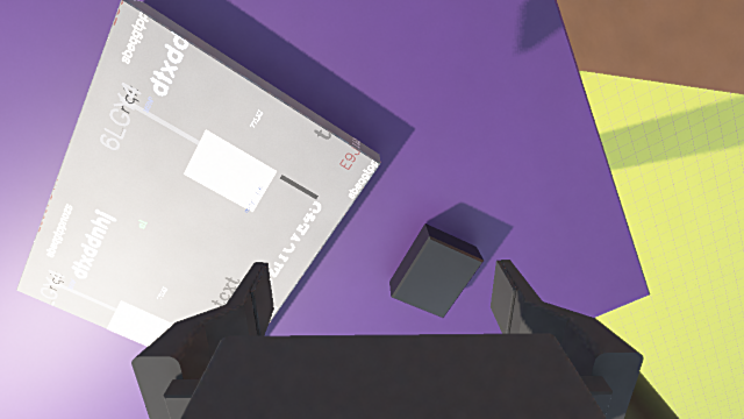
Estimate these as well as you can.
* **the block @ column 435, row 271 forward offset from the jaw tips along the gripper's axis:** 89 millimeters
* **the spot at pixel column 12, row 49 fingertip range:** 243 millimeters
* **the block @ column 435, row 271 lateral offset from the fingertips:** 38 millimeters to the right
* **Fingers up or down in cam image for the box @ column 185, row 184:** up
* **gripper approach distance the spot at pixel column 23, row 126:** 103 millimeters
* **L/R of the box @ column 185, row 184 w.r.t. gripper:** left
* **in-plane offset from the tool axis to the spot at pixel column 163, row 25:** 108 millimeters to the left, 96 millimeters up
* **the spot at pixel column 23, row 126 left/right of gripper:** left
